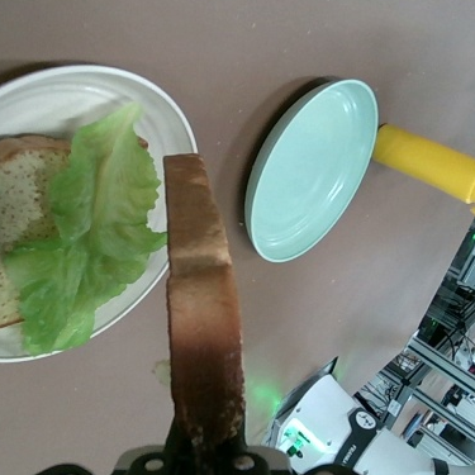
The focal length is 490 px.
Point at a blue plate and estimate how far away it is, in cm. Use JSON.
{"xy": [314, 157], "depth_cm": 51.5}
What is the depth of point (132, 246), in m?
0.298
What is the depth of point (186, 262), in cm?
12.7
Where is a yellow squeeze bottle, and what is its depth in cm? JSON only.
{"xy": [466, 177], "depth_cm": 53.3}
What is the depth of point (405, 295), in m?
1.177
